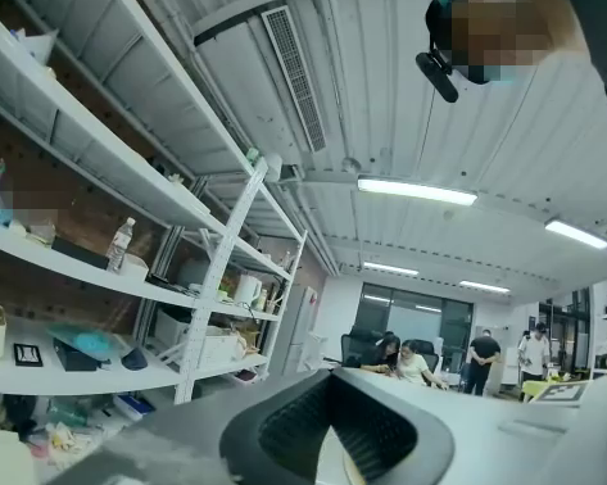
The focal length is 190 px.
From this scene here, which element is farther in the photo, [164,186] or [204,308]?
[204,308]

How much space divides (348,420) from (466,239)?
11.738ft

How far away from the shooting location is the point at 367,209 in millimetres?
2866

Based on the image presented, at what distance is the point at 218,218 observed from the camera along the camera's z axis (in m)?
1.77

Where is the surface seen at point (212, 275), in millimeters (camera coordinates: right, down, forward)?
(-496, 167, 1002)

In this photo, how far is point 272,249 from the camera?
276.8cm

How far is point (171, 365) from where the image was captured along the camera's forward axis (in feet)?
2.94

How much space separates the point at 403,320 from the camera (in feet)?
14.17

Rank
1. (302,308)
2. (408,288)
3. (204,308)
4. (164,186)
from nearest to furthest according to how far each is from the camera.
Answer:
(164,186) < (204,308) < (302,308) < (408,288)

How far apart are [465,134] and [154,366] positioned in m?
2.79

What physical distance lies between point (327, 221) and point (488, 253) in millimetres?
3010

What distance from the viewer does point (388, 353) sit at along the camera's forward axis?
1.85 metres

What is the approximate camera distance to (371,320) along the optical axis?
448.5 cm

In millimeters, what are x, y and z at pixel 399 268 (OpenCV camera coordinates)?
(1985, 514, 3675)

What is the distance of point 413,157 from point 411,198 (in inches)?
26.28

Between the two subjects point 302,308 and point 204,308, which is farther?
point 302,308

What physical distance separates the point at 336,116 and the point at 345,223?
2009 millimetres

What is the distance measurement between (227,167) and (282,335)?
2.09 m

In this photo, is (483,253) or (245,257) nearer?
(245,257)

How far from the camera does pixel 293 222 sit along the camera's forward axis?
3187 mm

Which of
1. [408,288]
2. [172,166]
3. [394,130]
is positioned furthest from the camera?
[408,288]

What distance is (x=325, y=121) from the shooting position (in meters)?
1.79

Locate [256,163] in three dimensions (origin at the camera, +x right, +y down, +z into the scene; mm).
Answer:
(-320, -531, 1272)
